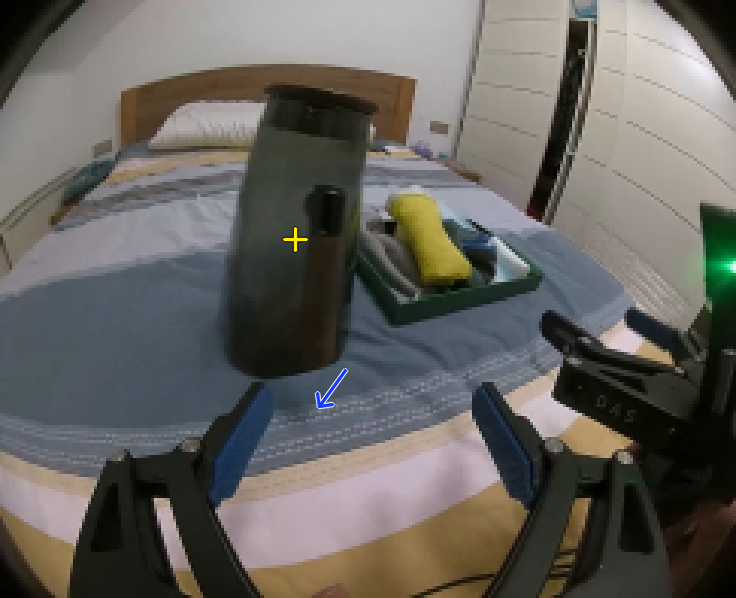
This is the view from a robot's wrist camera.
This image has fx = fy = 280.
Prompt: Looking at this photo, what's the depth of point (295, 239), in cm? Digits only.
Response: 18.0

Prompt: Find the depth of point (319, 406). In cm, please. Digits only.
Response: 23.6

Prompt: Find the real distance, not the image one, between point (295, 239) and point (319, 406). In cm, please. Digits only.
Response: 14.2

